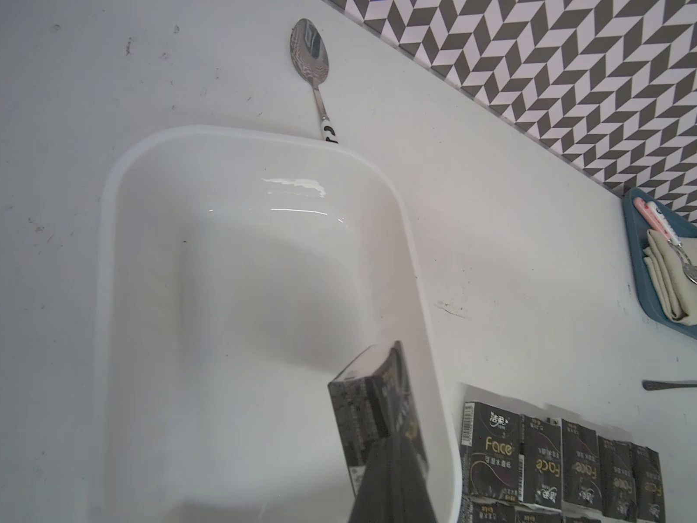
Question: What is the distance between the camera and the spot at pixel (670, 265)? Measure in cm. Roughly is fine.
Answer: Around 41 centimeters

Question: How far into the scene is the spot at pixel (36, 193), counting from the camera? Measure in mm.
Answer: Around 198 millimeters

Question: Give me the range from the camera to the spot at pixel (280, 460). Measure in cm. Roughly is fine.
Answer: Around 19 centimeters

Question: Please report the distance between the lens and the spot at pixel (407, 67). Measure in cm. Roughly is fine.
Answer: Around 37 centimeters

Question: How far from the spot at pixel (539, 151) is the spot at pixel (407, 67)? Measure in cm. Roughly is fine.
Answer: Around 24 centimeters

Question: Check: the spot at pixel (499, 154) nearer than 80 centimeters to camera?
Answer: Yes

